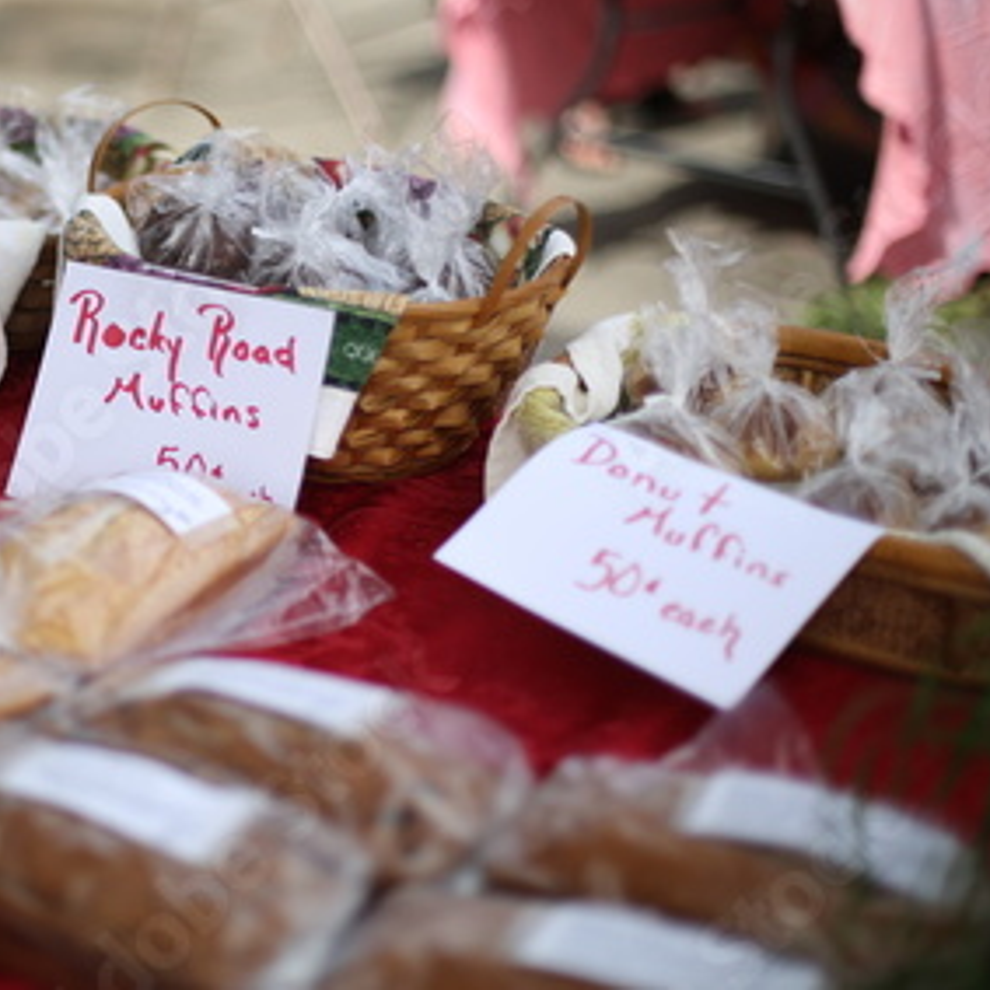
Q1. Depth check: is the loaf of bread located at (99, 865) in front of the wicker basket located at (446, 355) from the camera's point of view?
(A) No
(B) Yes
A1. B

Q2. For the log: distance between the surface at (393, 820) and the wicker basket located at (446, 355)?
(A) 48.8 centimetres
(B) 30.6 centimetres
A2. B

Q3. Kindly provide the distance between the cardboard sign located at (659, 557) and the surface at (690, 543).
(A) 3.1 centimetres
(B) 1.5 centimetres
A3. B

